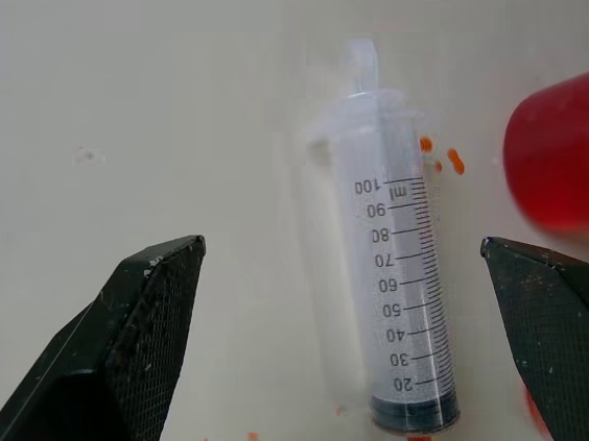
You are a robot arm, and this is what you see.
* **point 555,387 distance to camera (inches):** 3
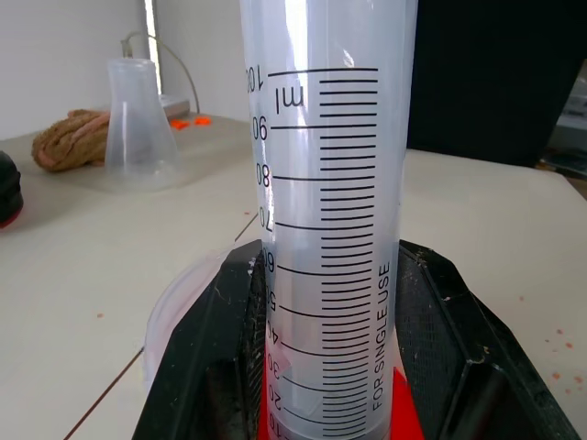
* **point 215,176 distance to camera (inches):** 18
